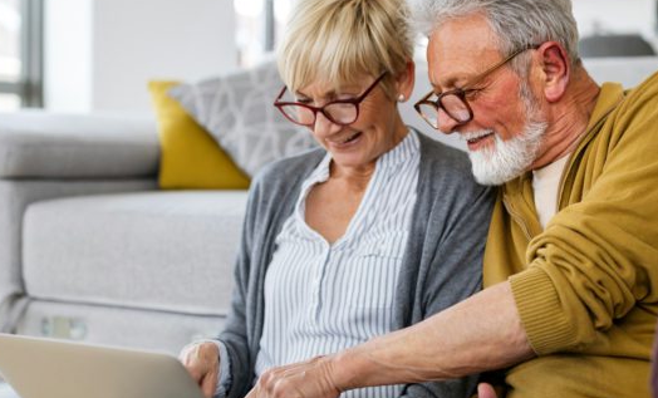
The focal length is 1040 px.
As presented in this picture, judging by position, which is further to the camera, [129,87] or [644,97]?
[129,87]

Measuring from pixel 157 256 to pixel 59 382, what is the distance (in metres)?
1.04

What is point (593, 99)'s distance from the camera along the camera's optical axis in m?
1.38

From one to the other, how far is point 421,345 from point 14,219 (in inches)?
57.7

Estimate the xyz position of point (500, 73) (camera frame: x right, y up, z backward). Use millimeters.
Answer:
(217, 159, -1322)

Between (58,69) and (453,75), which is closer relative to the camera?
(453,75)

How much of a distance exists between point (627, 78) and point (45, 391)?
62.7 inches

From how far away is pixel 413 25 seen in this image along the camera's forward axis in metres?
1.41

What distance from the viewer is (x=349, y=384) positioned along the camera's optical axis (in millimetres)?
1210

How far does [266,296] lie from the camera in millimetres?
1510

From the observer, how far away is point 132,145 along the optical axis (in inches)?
106

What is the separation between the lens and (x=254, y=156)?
2.59 m

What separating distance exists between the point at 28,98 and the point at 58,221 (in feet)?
9.75

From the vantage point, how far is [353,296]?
4.65 ft

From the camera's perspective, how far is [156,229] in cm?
225

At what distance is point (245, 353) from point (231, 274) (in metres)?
0.64

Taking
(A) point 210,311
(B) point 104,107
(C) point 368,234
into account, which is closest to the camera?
(C) point 368,234

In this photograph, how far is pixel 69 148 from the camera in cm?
250

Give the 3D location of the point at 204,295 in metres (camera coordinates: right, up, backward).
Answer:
(-0.26, -0.20, -2.19)

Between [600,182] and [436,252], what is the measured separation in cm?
29

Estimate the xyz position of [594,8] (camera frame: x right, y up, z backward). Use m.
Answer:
(1.94, 1.39, -7.60)

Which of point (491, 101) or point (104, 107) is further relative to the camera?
point (104, 107)

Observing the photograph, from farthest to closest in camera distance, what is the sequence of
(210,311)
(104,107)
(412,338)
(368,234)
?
(104,107) > (210,311) > (368,234) > (412,338)
